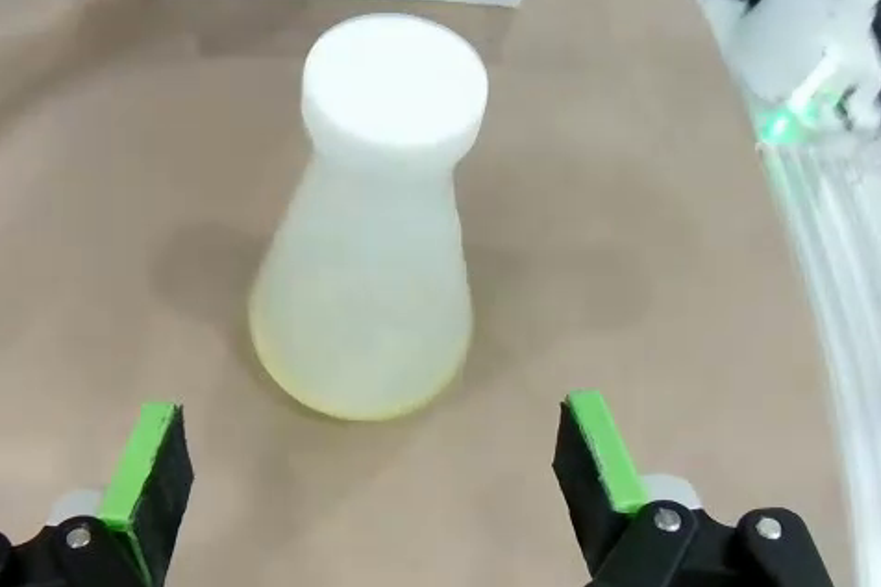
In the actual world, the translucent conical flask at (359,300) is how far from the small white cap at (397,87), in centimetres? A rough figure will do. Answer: 8 centimetres
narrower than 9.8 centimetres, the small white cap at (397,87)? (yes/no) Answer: yes
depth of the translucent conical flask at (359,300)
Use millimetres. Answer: 227 millimetres
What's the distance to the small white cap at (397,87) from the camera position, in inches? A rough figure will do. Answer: 7 inches
